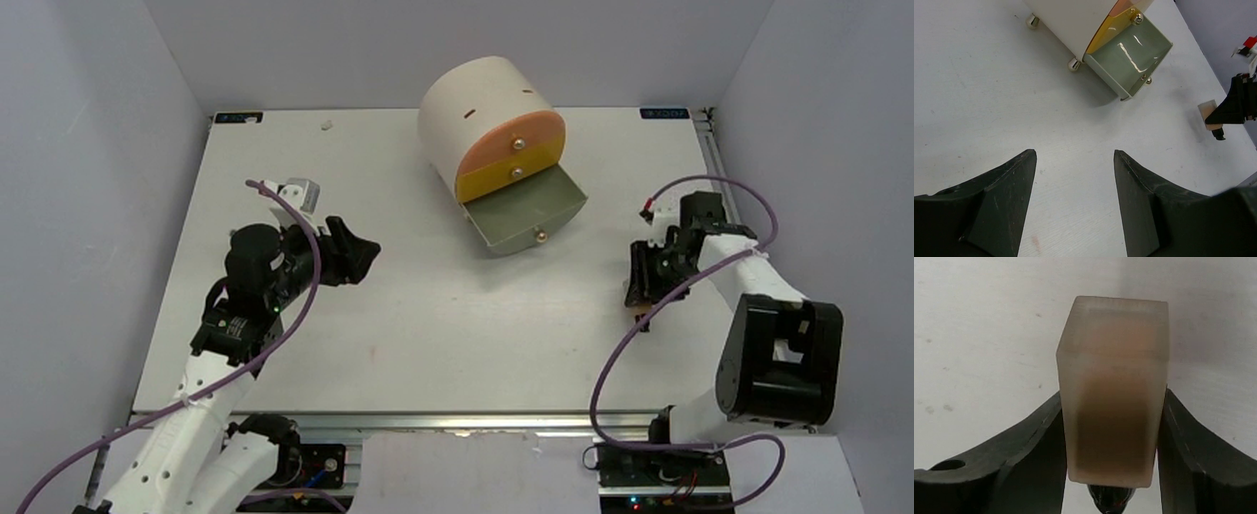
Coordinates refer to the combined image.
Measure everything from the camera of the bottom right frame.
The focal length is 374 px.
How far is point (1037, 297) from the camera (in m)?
0.18
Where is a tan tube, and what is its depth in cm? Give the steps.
Pixel: (1113, 397)
Endpoints: (1060, 391), (1163, 399)
Span in pixels = √((1163 - 1060)² + (399 - 391)²) = 103 px
True span ≈ 2.9 cm
Distance = focal length × true span / span in pixels = 374 × 2.9 / 103 = 10.5 cm
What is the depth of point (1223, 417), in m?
0.19
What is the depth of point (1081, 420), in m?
0.11
